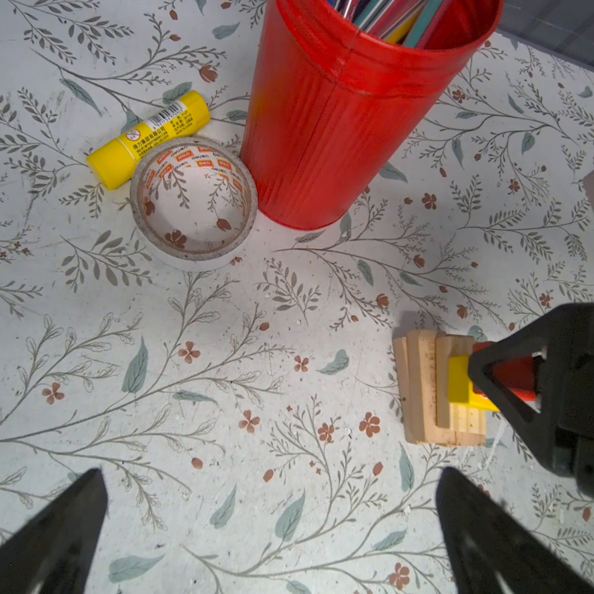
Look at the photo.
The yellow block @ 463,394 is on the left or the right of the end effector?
Right
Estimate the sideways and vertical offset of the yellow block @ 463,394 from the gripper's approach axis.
Right by 125 mm and down by 61 mm
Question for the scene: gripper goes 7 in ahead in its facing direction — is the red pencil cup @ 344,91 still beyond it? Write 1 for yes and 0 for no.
0
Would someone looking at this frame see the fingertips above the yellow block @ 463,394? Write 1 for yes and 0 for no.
0
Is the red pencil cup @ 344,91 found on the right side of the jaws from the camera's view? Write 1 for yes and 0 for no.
1
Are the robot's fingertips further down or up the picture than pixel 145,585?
Up
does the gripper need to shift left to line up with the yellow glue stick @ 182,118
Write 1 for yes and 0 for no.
1
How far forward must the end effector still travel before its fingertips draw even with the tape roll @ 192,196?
211 mm
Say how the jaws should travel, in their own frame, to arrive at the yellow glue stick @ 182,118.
Left by 64 mm, up by 87 mm and forward by 223 mm
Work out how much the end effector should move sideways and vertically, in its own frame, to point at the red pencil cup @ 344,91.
Right by 36 mm and up by 98 mm
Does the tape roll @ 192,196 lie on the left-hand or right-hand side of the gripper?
Left
